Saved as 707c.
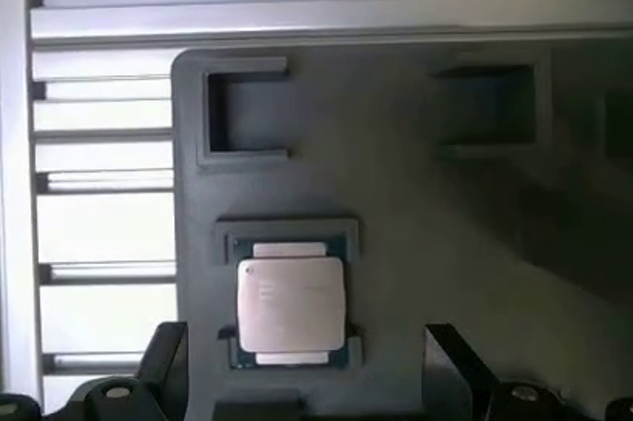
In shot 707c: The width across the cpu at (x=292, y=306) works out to 4.2 cm.
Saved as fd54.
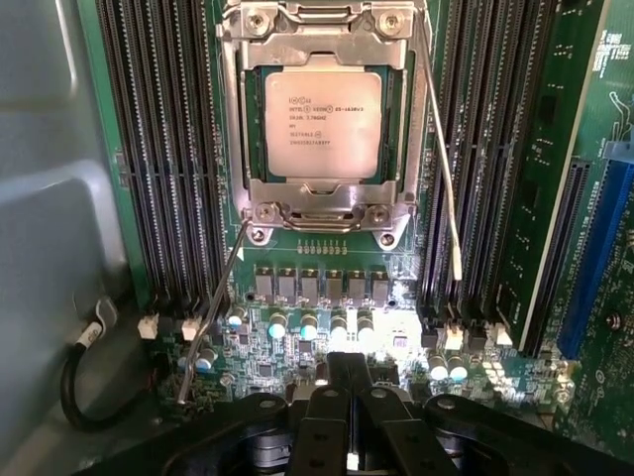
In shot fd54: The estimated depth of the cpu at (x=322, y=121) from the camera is 14.5 cm.
